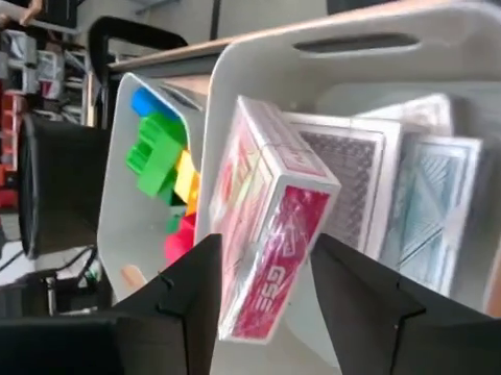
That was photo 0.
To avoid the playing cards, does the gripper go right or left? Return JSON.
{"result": "left"}

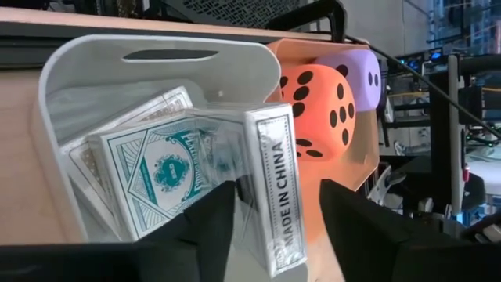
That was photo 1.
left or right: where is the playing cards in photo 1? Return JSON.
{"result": "left"}

